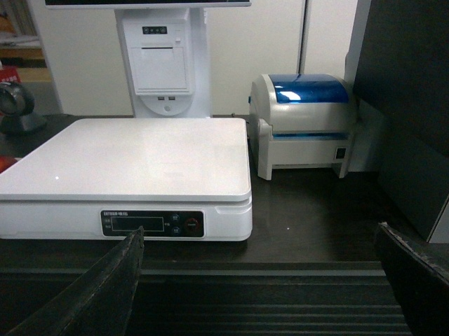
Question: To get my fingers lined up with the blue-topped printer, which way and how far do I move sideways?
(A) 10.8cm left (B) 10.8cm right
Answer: (B)

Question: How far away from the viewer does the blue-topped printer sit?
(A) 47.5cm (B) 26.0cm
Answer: (A)

